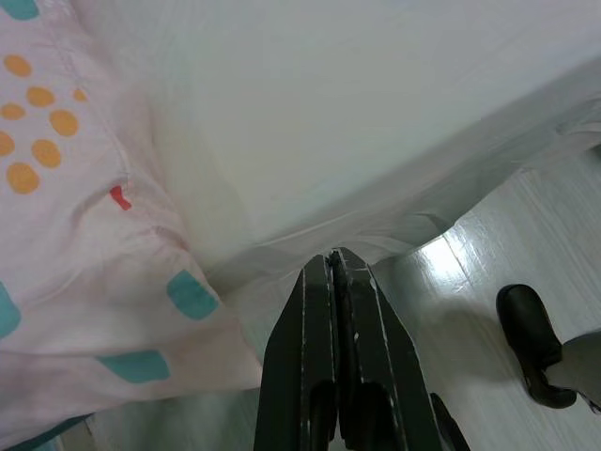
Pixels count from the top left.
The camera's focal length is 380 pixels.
Report the depth value at the floor @ x=442, y=257.
Roughly 673mm from the viewpoint.

Could you estimate how far the point at x=338, y=374 is from the camera?
The point at x=338, y=374 sits about 71mm away.

depth of the point at x=587, y=192 relative to the point at x=274, y=54, how much more
That's about 376mm.

Does the point at x=117, y=85 sit beyond the 200mm mark from the camera?
yes

Find the depth of the point at x=108, y=312.
The camera is 216mm from the point at x=108, y=312.

Which is nearer in depth, the point at x=201, y=103 or the point at x=356, y=284?
It looks like the point at x=356, y=284 is nearer.

